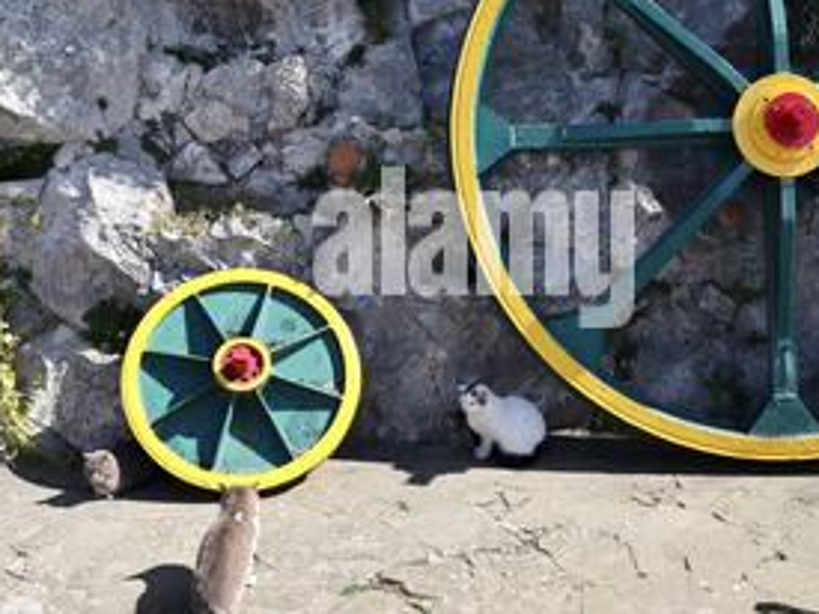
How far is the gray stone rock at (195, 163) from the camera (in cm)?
509.4
